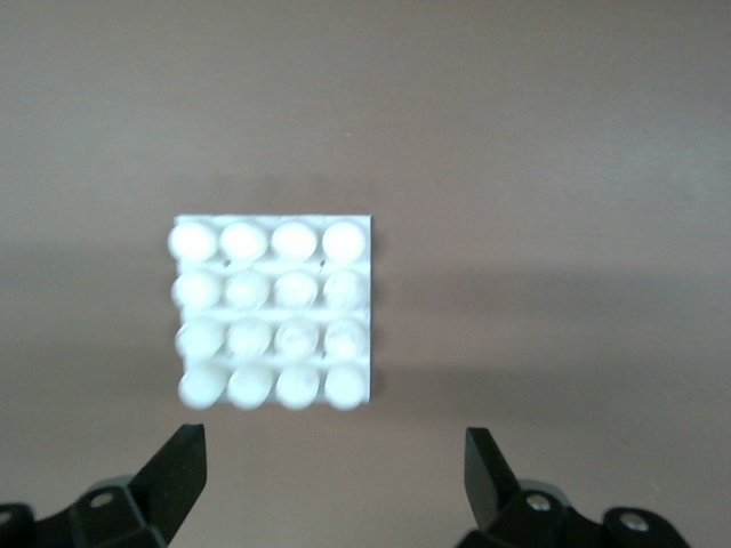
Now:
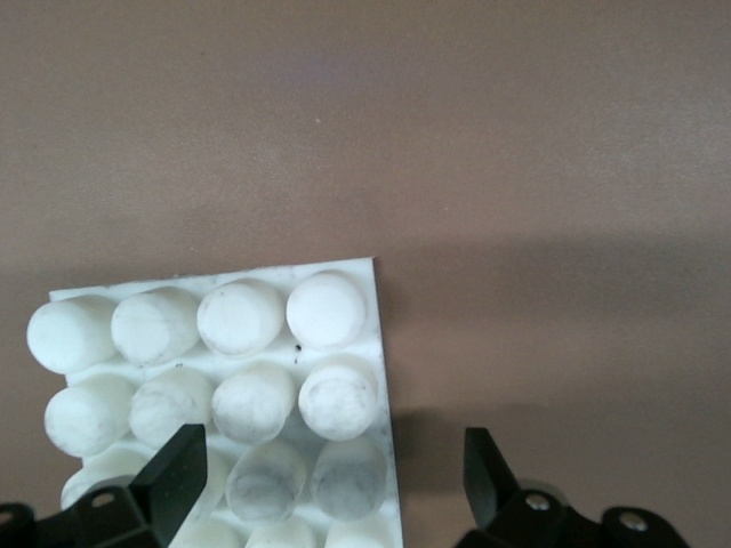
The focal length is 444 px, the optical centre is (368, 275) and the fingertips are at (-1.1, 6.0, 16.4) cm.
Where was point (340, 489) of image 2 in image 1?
[342, 339]
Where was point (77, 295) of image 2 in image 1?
[193, 219]
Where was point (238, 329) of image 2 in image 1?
[292, 247]
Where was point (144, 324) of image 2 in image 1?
[241, 239]
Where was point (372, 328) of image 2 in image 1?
[367, 255]
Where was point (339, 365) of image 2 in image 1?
[348, 272]
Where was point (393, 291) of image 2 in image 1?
[380, 238]
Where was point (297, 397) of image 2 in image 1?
[322, 289]
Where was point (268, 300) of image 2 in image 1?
[311, 233]
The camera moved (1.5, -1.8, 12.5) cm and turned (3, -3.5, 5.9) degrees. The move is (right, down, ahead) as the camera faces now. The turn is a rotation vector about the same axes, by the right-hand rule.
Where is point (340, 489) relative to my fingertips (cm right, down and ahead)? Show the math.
Same point in image 1: (342, 339)
Lens distortion: small
With the camera's turn undone = (342, 339) rotated by (-3, 3.5, -5.9) degrees = (377, 364)
Shift in y = 364 - 489 = -125 px
Pixels from centre = 364 - 275 = 89 px
Depth = (focal length * move down - pixels from centre * move ahead) / shift = (444 * (-1.8) - 89 * 12.5) / (-125) = (-799.2 - 1112.5) / (-125) = -1911.7 / (-125) = 15.3 cm
Right of the camera = (x - centre x) * depth / focal length = (340 - 368) * 15.3 / 444 = -1.0 cm
Down from the camera = (y - centre y) * depth / focal length = (489 - 275) * 15.3 / 444 = 7.4 cm
From the fingertips = (right, down, depth) - fingertips = (-1.0, 7.4, 15.3) - (-1.1, 6.0, 16.4) = (0.1, 1.4, -1.1) cm
Between the fingers? maybe
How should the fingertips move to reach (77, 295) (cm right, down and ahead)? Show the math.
Same point in image 1: (193, 219)
Lens distortion: small
With the camera's turn undone = (193, 219) rotated by (-3, 3.5, -5.9) degrees = (221, 260)
Shift in x = 221 - 77 = 144 px
Pixels from centre = 221 - 368 = -147 px
Depth = (focal length * move right - pixels from centre * move ahead) / shift = (444 * 1.5 - (-147) * 12.5) / 144 = (666 - (-1837.5)) / 144 = 2503.5 / 144 = 17.4 cm
Right of the camera: about -11.6 cm
Down from the camera: about 0.8 cm
From the fingertips = (right, down, depth) - fingertips = (-11.6, 0.8, 17.4) - (-1.1, 6.0, 16.4) = (-10.5, -5.2, 1.0) cm
Between the fingers? no
